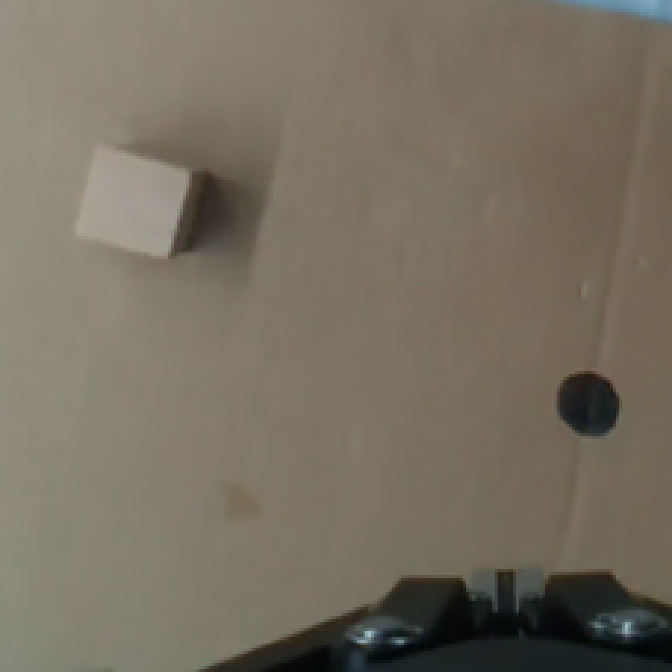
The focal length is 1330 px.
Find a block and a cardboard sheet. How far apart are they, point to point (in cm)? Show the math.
Block: at (137, 198), depth ~ 42.7 cm
Cardboard sheet: at (316, 561), depth ~ 45.1 cm
Gap across the image ~ 13.3 cm
Depth gap = 45.1 - 42.7 = 2.4 cm
Total distance = sqrt(gap across the image**2 + depth gap**2) = sqrt(13.3**2 + 2.4**2) = 13.5 cm
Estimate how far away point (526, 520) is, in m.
0.45
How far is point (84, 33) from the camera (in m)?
0.44
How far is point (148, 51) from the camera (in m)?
0.44
